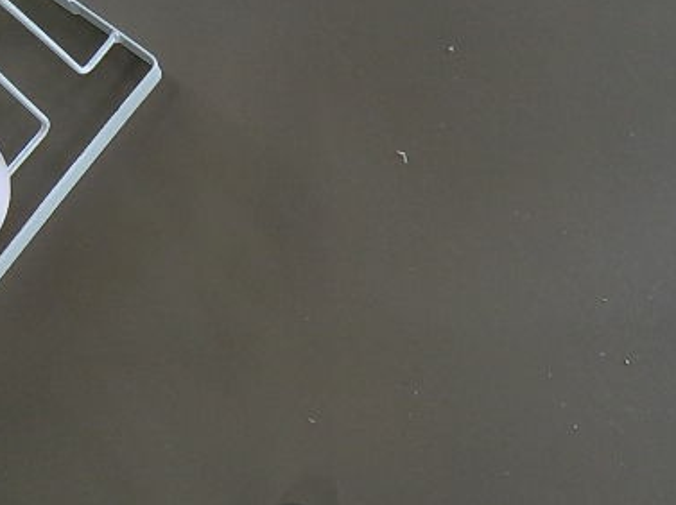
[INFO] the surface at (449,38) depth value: 0.436 m.
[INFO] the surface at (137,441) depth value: 0.393 m.
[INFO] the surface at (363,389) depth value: 0.402 m.
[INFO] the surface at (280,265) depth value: 0.411 m.
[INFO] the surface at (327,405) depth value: 0.400 m.
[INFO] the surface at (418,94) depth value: 0.429 m.
